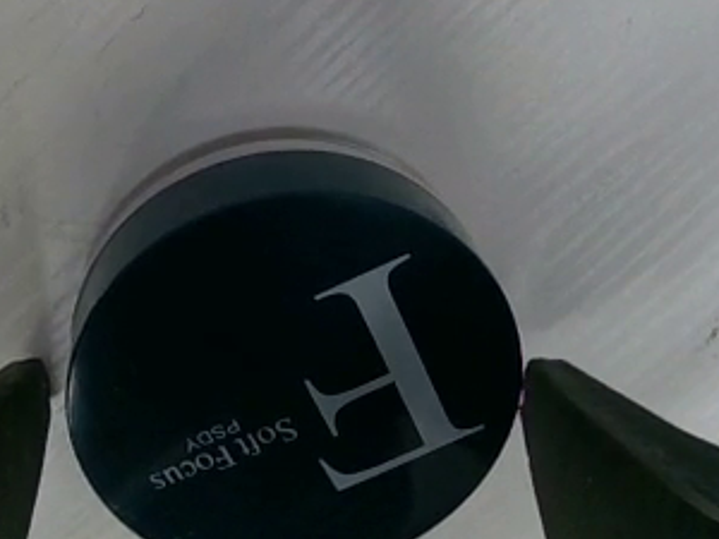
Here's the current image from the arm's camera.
farther object (the spot at pixel [638, 262] | the spot at pixel [20, 453]): The spot at pixel [638, 262]
the spot at pixel [32, 149] depth (from camera): 5.2 inches
nearer the camera, the spot at pixel [643, 434] or the spot at pixel [255, 511]: The spot at pixel [643, 434]
the spot at pixel [530, 190] distance to camera: 5.9 inches
depth to the spot at pixel [305, 226]: 4.9 inches
